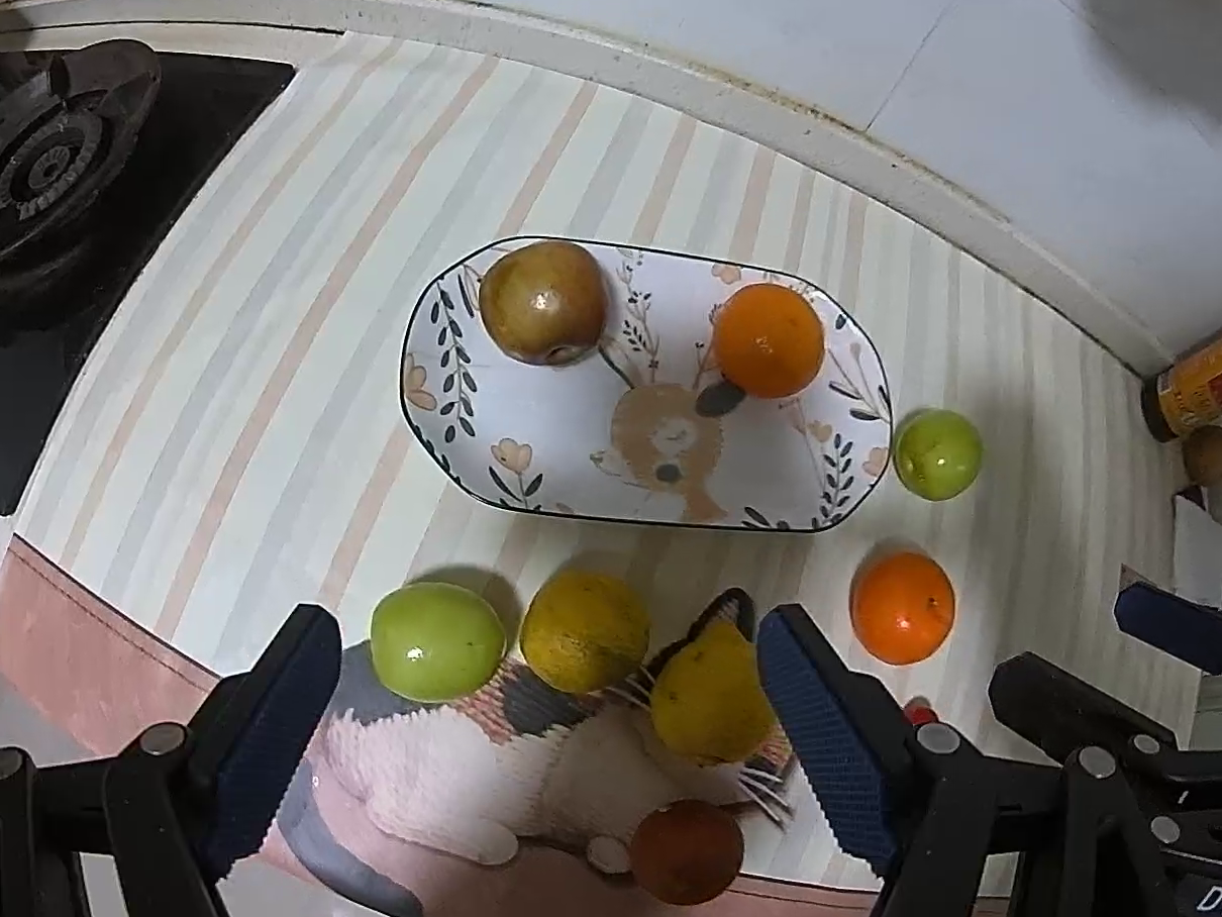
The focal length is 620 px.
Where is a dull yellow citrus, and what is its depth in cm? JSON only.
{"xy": [585, 629], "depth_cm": 25.0}
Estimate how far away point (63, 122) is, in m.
0.36
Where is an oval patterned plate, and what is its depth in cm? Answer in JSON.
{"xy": [845, 463], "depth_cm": 32.7}
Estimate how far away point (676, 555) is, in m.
0.32
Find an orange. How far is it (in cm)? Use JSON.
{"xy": [770, 341], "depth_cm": 30.2}
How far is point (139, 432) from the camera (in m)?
0.32
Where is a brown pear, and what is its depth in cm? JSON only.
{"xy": [542, 301], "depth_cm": 28.6}
